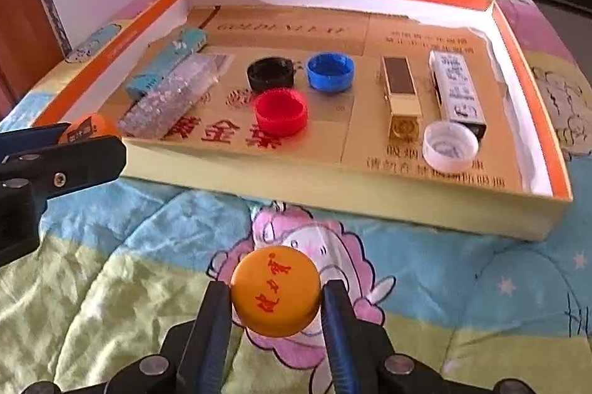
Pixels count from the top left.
Query: right or left: where does the white cap near x=450, y=146 have to go to get to the yellow-orange cap near x=276, y=284?
A. left
B. right
Result: A
Query: Within the camera frame, is the white cap near x=450, y=146 situated up or down from the yellow-orange cap near x=276, y=284?
A. down
B. up
Result: B
Query: The white cap near x=450, y=146 is where the yellow-orange cap near x=276, y=284 needs to go. Does it have to move closer to the camera or farther from the camera?
A. farther
B. closer
Result: A
